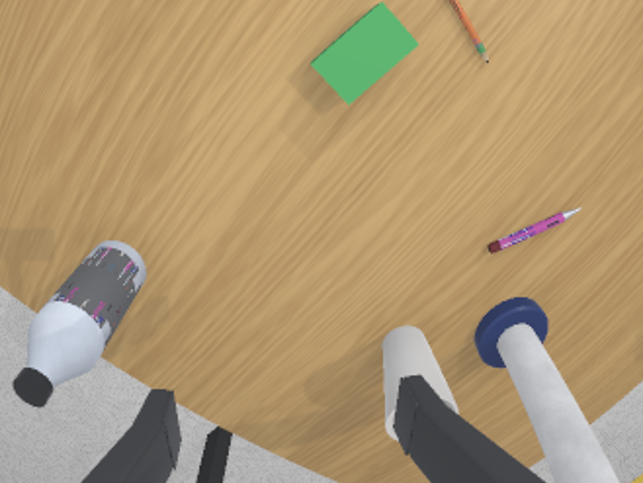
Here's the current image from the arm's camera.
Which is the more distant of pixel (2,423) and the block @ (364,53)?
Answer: Pixel (2,423).
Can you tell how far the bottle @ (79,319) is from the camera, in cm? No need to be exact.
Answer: 28 cm.
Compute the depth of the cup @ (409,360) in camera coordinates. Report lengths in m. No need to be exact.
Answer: 0.39 m.
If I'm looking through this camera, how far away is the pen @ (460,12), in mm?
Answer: 301 mm.
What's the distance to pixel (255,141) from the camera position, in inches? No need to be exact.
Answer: 14 in.
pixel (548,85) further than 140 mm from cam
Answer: Yes.
